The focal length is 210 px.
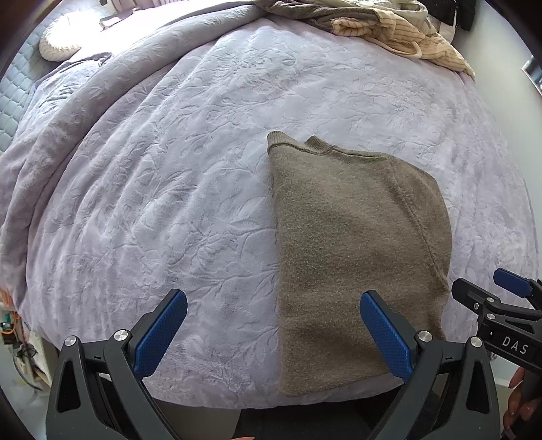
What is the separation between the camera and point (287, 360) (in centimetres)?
15.6

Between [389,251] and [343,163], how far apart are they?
4.52 inches

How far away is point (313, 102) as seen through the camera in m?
0.288

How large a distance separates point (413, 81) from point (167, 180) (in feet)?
1.766

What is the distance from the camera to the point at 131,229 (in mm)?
213

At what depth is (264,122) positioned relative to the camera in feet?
0.899

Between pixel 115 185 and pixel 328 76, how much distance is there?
1.326ft

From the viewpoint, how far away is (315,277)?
179 mm

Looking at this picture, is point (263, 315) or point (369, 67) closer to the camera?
point (263, 315)

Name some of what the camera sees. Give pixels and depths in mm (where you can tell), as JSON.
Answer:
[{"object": "folded olive-brown knit sweater", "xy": [352, 244], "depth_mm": 186}, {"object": "lilac bedspread", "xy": [169, 189], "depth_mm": 230}, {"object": "pale pillow", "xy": [57, 44]}]

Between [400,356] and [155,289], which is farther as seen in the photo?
[155,289]

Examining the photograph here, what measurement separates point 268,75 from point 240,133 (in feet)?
0.508

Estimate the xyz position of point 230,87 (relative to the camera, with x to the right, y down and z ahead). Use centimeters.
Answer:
(-7.1, -24.4, 29.9)

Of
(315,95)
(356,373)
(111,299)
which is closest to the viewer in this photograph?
(356,373)

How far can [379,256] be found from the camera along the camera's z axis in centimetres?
18.3

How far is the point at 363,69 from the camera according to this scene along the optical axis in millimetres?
308

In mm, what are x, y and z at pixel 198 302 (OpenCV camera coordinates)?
(-74, 75, 192)

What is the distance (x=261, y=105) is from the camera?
28.4 centimetres
